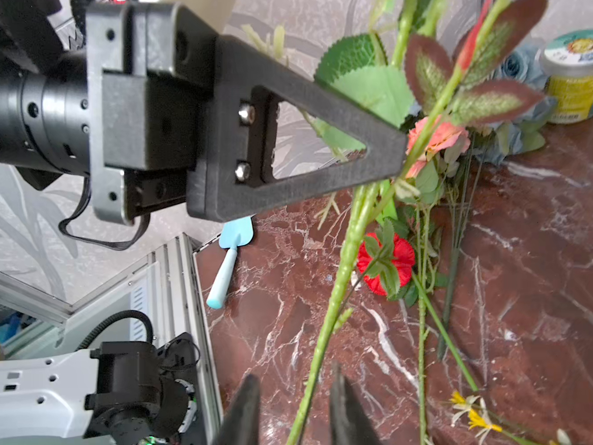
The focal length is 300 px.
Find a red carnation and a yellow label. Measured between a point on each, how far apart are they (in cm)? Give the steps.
Red carnation: at (402, 254), depth ~ 38.9 cm
Yellow label: at (575, 91), depth ~ 40.5 cm
Difference across the image ~ 31.4 cm
Depth difference = 40.5 - 38.9 = 1.6 cm
Straight-line distance = sqrt(difference across the image**2 + depth difference**2) = sqrt(31.4**2 + 1.6**2) = 31.4 cm
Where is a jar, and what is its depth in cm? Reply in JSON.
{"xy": [581, 57], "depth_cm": 38.7}
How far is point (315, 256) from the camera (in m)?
0.481
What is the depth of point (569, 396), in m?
0.282
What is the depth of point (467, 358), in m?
0.329
